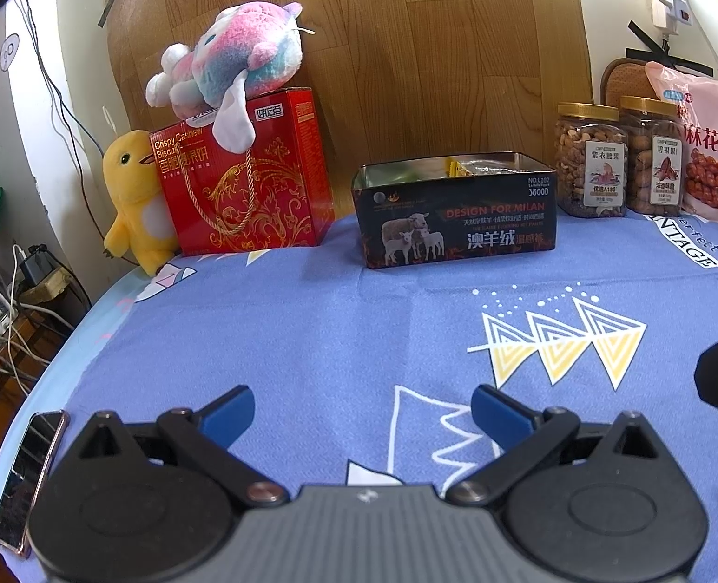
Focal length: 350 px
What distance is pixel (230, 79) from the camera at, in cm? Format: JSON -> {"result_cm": 30.6}
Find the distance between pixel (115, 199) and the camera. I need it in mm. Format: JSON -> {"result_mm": 411}
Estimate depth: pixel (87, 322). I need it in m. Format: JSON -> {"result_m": 0.380}
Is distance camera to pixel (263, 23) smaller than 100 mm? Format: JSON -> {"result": false}
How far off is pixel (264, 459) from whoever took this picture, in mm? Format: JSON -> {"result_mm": 186}
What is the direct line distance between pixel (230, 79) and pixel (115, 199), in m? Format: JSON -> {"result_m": 0.263}
